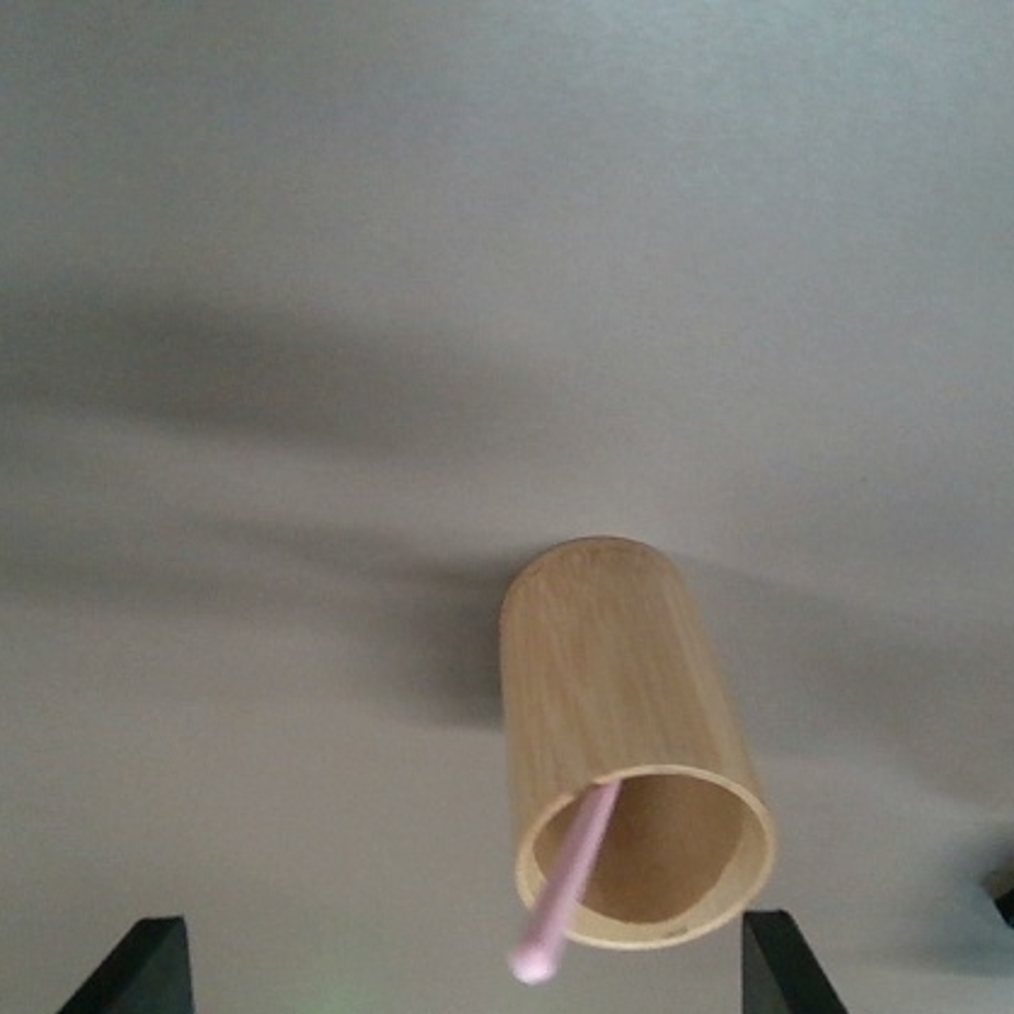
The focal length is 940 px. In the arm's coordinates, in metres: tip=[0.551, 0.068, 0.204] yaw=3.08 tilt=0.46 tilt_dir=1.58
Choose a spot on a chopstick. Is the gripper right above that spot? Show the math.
Chopstick: at (567, 889)
Where the gripper would land: (475, 443)
Error right in the image ≈ 0.020 m
Error up in the image ≈ -0.033 m
Image right, in the arm's axes = (cos(yaw), sin(yaw)) = (cos(3.08), sin(3.08)) = (-0.998, 0.062)
Image up, in the arm's axes = (-sin(yaw), cos(yaw)) = (-0.062, -0.998)
Move = error right × image right + error up × image up = 0.020 × (-0.998, 0.062) + (-0.033) × (-0.062, -0.998) = (-0.018, 0.034) m
New position = tip + move = (0.551, 0.068) + (-0.018, 0.034) = (0.533, 0.102) m
Distance to move = √((-0.018)² + 0.034²) = 0.038 m
Lined up (within 0.02 m)? 0.038 ≥ 0.02, so no
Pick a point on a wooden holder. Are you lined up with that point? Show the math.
Wooden holder: at (630, 741)
Where the gripper would land: (475, 443)
Error right in the image ≈ 0.043 m
Error up in the image ≈ -0.043 m
Image right, in the arm's axes = (cos(yaw), sin(yaw)) = (cos(3.08), sin(3.08)) = (-0.998, 0.062)
Image up, in the arm's axes = (-sin(yaw), cos(yaw)) = (-0.062, -0.998)
Move = error right × image right + error up × image up = 0.043 × (-0.998, 0.062) + (-0.043) × (-0.062, -0.998) = (-0.040, 0.046) m
New position = tip + move = (0.551, 0.068) + (-0.040, 0.046) = (0.511, 0.114) m
Distance to move = √((-0.040)² + 0.046²) = 0.061 m
Lined up (within 0.02 m)? 0.061 ≥ 0.02, so no
